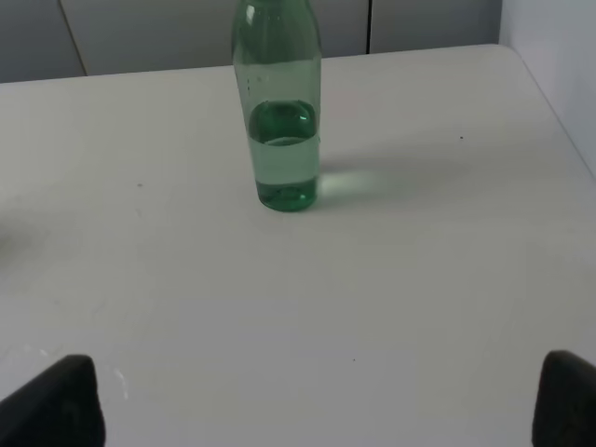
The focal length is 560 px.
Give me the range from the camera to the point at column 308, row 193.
49.3 cm
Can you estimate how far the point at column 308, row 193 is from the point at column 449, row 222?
12.3 cm
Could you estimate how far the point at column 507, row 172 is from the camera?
52.1 cm
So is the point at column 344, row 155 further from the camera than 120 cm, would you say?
no
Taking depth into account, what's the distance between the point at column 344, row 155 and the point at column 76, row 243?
25.9 cm
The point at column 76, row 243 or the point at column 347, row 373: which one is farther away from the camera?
the point at column 76, row 243
